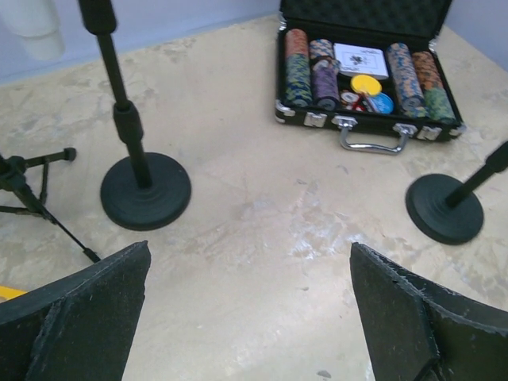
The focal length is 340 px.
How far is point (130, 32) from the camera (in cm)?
57.7
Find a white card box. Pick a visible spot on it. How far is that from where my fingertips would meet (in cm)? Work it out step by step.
Where the fingertips would meet: pixel (249, 249), depth ≈ 14.8 cm
White card box: pixel (360, 59), depth ≈ 59.7 cm
Forward = object depth - fingertip depth = 59.7 - 14.8 = 44.9 cm
Right of the fingertips ≈ 17.1 cm
Down from the fingertips ≈ -25.9 cm
Straight-line distance = √(forward² + right² + down²) = √(44.9² + 17.1² + (-25.9)²) = 54.6 cm
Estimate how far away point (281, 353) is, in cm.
35.7
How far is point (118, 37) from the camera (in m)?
0.568
